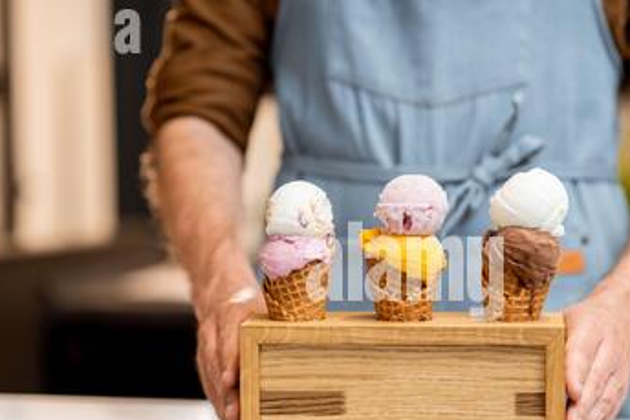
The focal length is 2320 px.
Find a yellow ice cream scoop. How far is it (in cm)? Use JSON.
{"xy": [405, 254], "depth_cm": 180.0}
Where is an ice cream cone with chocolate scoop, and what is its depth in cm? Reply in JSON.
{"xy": [522, 246], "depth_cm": 179.5}
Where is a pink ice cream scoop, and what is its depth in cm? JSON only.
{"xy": [412, 206], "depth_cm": 179.6}
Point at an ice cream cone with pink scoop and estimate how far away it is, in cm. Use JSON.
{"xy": [405, 248], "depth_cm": 179.7}
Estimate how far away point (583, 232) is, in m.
2.282
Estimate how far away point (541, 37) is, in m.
2.219
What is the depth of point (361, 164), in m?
2.228
